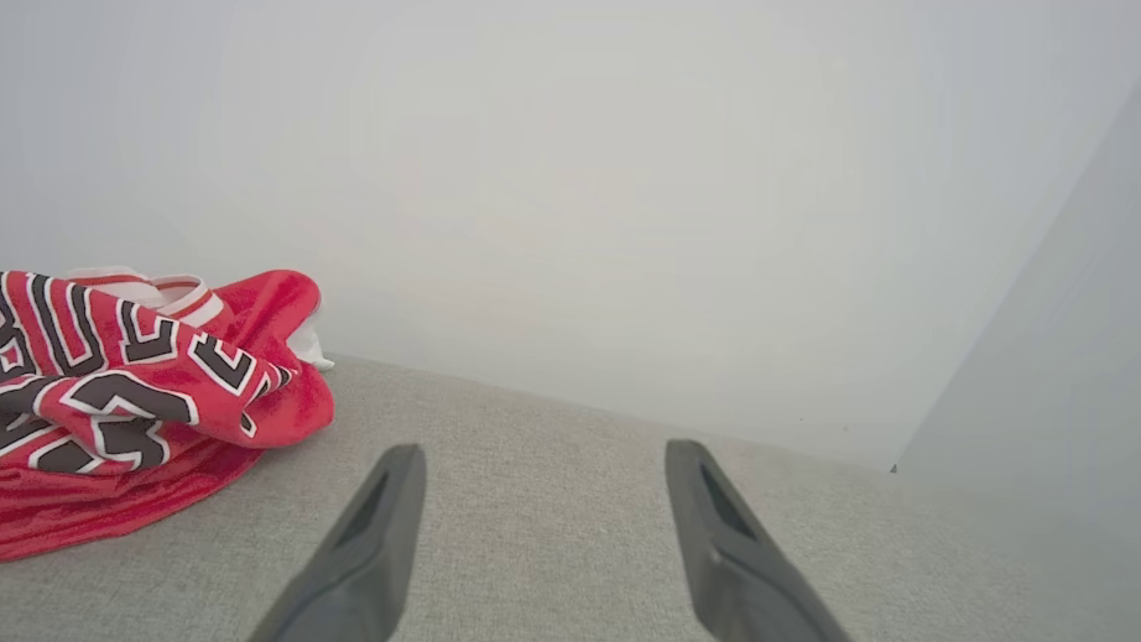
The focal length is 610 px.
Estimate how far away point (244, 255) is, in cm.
57.5
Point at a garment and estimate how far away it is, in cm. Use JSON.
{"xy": [36, 408], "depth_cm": 22.2}
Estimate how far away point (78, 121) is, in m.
0.51
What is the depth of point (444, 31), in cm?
50.4
